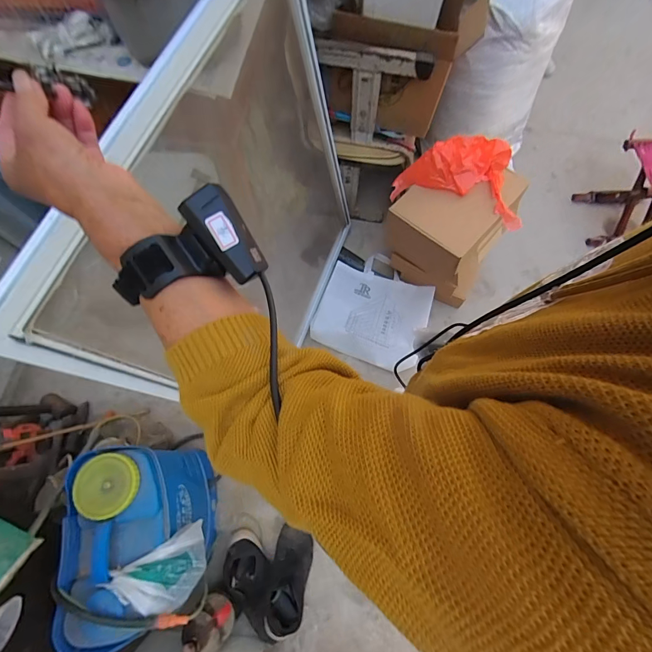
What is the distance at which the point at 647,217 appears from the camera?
1.390 m

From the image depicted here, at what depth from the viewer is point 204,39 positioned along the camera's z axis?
1.725 ft

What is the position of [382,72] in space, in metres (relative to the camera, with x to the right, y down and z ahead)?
(0.150, -0.675, 0.924)

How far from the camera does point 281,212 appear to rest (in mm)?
1247

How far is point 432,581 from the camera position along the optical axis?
0.111m

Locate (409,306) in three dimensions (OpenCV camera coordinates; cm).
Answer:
(30.7, -7.0, 127.2)

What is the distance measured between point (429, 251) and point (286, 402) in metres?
0.907

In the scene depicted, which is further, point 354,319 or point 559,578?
point 354,319

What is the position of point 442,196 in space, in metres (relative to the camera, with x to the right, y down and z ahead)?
(0.337, -0.374, 1.002)

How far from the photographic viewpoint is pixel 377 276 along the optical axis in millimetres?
1323

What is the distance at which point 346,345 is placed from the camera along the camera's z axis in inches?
47.34

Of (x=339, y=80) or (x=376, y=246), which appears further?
(x=376, y=246)

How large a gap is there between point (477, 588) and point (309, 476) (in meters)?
0.087

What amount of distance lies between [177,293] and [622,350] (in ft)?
0.787

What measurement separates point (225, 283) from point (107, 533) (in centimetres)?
76.3

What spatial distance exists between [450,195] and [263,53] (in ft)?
1.960

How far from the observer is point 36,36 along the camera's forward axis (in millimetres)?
689

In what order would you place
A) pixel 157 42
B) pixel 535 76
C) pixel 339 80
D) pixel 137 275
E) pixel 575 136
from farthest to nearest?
pixel 575 136, pixel 535 76, pixel 339 80, pixel 157 42, pixel 137 275

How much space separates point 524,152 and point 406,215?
0.962m

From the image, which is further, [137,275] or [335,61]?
[335,61]

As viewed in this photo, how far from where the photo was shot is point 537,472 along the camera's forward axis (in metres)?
0.100

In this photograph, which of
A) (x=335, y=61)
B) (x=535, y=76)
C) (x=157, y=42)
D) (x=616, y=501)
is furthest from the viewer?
(x=535, y=76)

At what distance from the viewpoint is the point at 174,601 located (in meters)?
0.704
